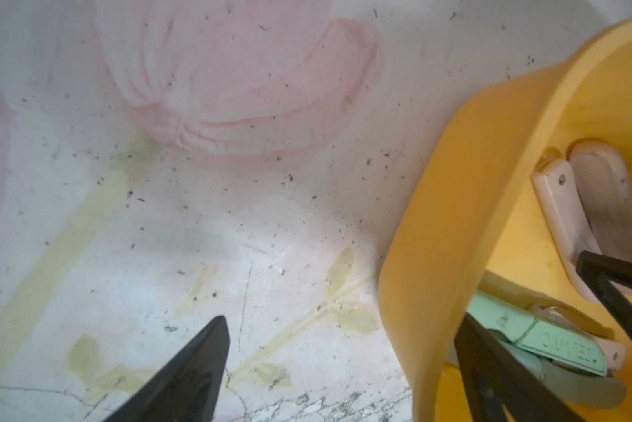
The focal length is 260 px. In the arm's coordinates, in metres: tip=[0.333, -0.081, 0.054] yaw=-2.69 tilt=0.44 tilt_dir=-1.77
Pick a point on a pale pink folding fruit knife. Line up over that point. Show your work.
Pale pink folding fruit knife: at (562, 219)
Spot straight below the gripper: (322, 280)
Gap right in the picture ≈ 0.133 m
Gap up in the picture ≈ 0.024 m
Picture right, in the arm's axes = (cos(yaw), sin(yaw)) = (cos(-2.69), sin(-2.69)) = (-0.900, -0.436)
Picture up, in the arm's axes = (-sin(yaw), cos(yaw)) = (0.436, -0.900)
Move = gap right · picture right + gap up · picture up = 0.133 · (-0.900, -0.436) + 0.024 · (0.436, -0.900) = (-0.109, -0.080) m
Target = tip + move = (0.333, -0.081) + (-0.109, -0.080) = (0.224, -0.161) m
Length of the move = √((-0.109)² + (-0.080)²) = 0.135 m
Lined up to begin with (within 0.02 m)? 0.135 ≥ 0.02, so no
